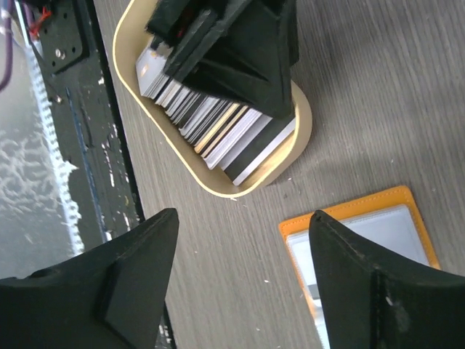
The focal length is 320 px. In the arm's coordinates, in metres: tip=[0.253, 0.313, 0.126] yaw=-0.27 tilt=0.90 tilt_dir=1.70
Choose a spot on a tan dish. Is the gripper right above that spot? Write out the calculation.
Tan dish: at (130, 43)
Where the gripper would land: (306, 191)
Error right in the image ≈ -0.153 m
Error up in the image ≈ 0.130 m
Image right, in the arm's axes = (cos(yaw), sin(yaw)) = (cos(-0.27), sin(-0.27)) = (0.964, -0.267)
Image up, in the arm's axes = (-sin(yaw), cos(yaw)) = (0.267, 0.964)
Move = error right × image right + error up × image up = -0.153 × (0.964, -0.267) + 0.130 × (0.267, 0.964) = (-0.113, 0.166) m
Target = tip + move = (0.253, 0.313) + (-0.113, 0.166) = (0.140, 0.479) m
Distance to move = √((-0.113)² + 0.166²) = 0.201 m
Lined up (within 0.02 m)? 0.201 ≥ 0.02, so no
